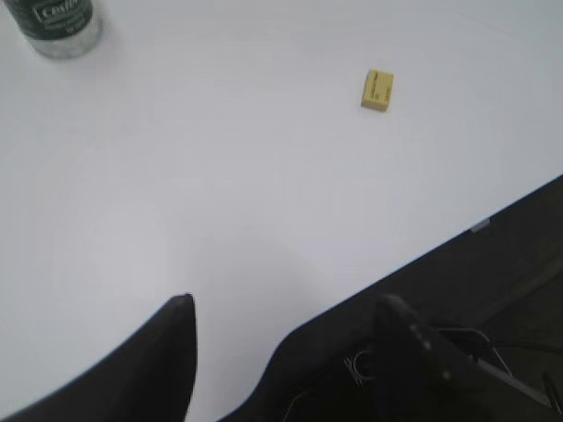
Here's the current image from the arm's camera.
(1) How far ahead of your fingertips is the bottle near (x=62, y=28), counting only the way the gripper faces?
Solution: 10.3 inches
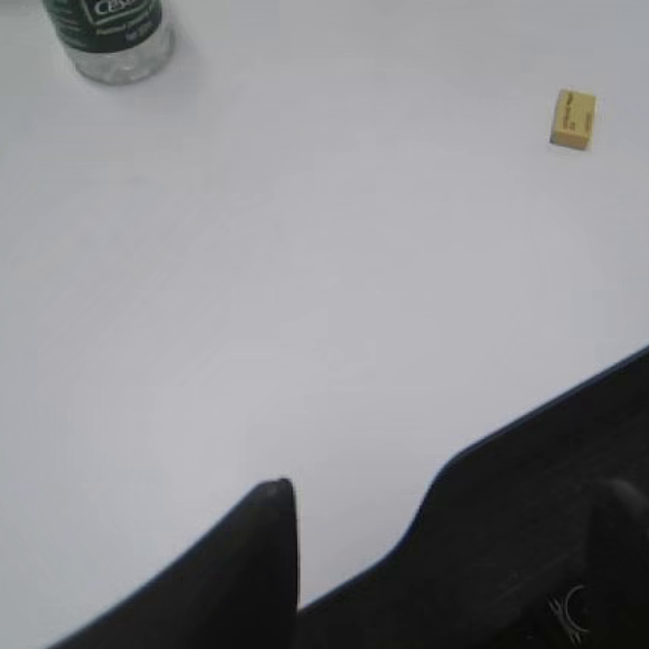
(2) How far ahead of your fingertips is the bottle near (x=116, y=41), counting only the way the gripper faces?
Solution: 12.7 inches
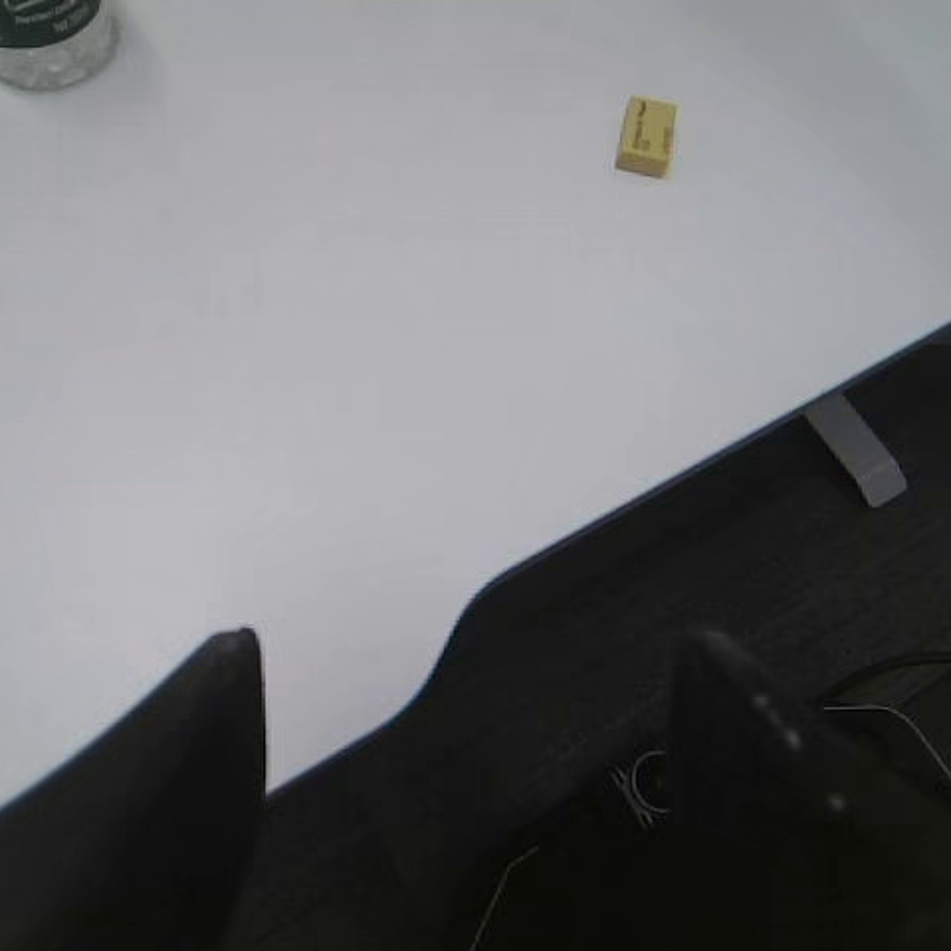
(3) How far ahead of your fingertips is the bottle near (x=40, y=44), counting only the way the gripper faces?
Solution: 12.7 inches
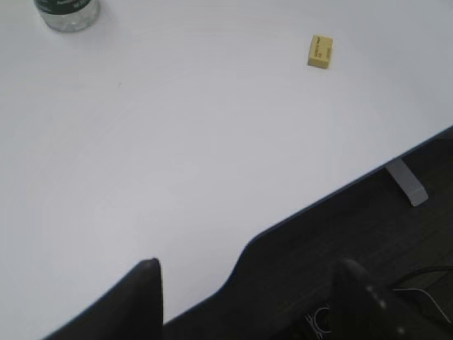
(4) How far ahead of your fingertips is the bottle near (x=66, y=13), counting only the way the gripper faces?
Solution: 12.8 inches
